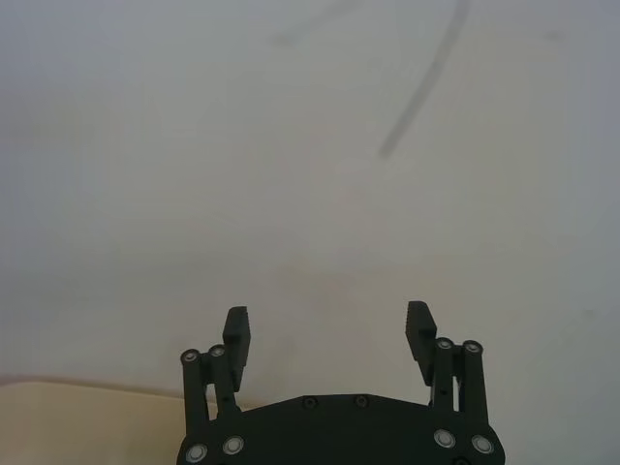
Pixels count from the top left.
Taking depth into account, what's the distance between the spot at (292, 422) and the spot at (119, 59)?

16.7 cm.

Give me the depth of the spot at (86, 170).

20.0 cm.

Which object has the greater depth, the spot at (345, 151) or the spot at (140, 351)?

The spot at (140, 351).

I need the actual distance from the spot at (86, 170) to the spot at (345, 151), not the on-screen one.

13.7 cm.

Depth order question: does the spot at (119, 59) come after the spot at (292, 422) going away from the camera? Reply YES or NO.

YES.

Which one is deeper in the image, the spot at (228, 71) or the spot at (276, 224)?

The spot at (276, 224).

